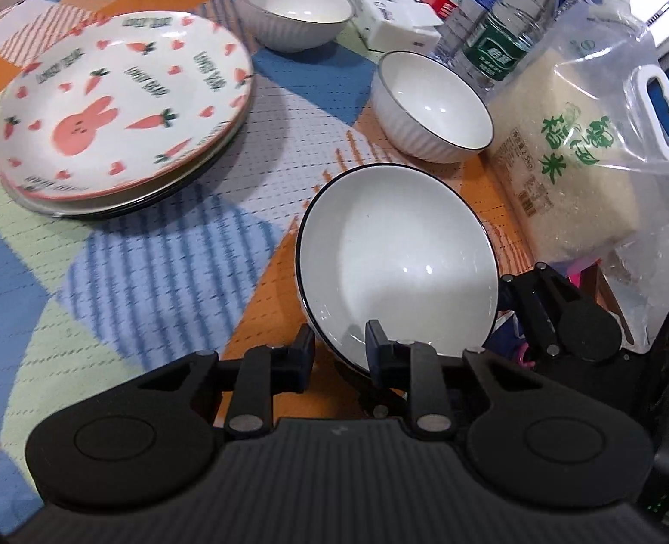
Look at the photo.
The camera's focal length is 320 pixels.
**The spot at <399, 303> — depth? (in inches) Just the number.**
7.4

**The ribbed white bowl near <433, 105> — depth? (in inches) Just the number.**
10.8

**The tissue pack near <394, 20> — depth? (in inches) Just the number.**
11.1

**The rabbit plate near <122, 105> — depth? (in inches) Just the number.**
6.7

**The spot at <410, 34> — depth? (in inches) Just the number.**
11.8

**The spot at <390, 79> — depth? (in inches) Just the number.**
9.7

